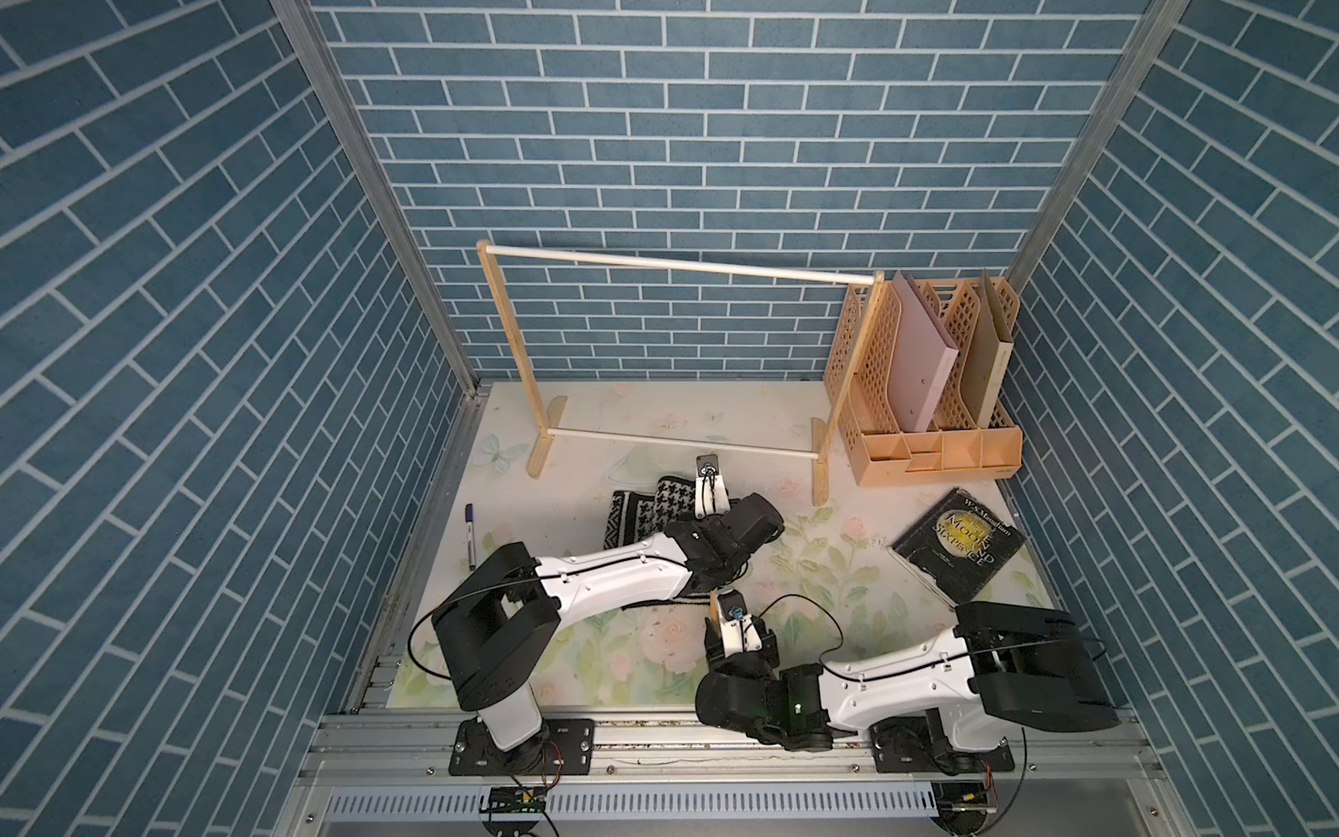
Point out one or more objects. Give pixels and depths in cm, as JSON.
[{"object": "pink folder", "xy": [925, 353], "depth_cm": 89.0}, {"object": "tan folder", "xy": [992, 344], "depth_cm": 90.1}]
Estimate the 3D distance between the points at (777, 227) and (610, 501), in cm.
61.4
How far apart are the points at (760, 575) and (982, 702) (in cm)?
50.2
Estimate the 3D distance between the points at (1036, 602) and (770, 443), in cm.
56.4
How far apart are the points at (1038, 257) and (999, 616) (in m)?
0.814
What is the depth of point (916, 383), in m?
0.965
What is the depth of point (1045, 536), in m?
0.981
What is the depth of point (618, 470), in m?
1.071
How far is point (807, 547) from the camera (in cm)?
96.6
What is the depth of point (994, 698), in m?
0.429
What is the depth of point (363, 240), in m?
0.879
